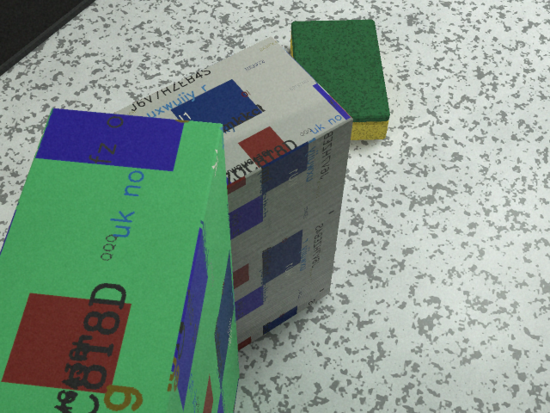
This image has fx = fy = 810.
The real-world distance between point x=39, y=397 and the sponge seen at x=346, y=70 is approximately 38.8 centimeters.
Judging by eye, the sponge seen at x=346, y=70 is 56.1 centimeters from the camera.
The camera sees point x=221, y=408 at a depth of 37.3 centimeters.
The segment joining point x=335, y=337 and point x=71, y=303 has a length of 25.9 centimeters.
The straight-line distance between point x=224, y=298 and point x=146, y=104 is 9.4 centimeters.
The distance between the lens and point x=137, y=227 is 25.3 centimeters.
Relative to the camera, point x=71, y=303 sits at a depth of 23.8 centimeters.
The estimated depth of point x=39, y=397 from the camera is 22.2 centimeters.
